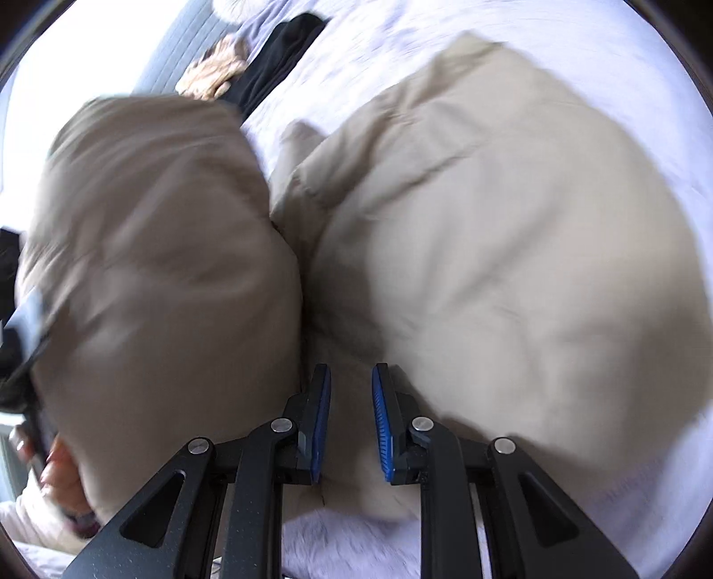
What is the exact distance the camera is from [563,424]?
0.224 ft

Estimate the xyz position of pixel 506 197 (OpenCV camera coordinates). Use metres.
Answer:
(0.064, -0.043, 0.092)

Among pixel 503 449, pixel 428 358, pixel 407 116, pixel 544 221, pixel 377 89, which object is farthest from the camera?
pixel 377 89

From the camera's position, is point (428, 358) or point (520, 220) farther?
point (428, 358)

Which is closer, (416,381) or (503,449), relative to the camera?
(503,449)

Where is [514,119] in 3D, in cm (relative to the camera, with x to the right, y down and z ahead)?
(8.5, -9.5, 9.8)

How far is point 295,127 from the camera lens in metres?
0.210

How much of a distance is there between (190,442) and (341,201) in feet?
0.451

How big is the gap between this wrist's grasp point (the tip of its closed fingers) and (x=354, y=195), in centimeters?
9.7

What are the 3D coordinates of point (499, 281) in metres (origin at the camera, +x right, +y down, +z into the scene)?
(0.059, -0.008, 0.095)

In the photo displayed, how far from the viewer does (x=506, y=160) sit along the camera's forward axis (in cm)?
9.6

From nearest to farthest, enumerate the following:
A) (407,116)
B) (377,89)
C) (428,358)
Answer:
(428,358) < (407,116) < (377,89)

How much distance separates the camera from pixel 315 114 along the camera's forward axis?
0.291m

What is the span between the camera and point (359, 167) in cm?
14.3

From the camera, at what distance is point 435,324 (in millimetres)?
111

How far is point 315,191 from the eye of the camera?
0.504 feet

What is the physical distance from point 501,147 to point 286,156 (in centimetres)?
16.6

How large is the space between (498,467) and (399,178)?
129 mm

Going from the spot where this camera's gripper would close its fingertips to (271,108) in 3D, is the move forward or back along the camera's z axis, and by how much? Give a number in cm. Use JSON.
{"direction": "forward", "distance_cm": 26.0}

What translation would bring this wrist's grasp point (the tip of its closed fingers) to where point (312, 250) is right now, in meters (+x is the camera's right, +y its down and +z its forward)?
(-0.023, -0.068, 0.029)

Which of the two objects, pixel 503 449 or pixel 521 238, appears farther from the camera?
pixel 521 238

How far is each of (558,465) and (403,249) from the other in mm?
115

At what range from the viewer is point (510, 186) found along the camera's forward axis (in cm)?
9.2

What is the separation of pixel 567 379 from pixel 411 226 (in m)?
0.093

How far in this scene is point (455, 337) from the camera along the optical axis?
0.344 feet

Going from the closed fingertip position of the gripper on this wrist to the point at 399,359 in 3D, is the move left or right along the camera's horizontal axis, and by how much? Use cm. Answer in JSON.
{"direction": "right", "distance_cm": 2.1}

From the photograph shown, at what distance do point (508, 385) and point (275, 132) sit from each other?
44.4 cm
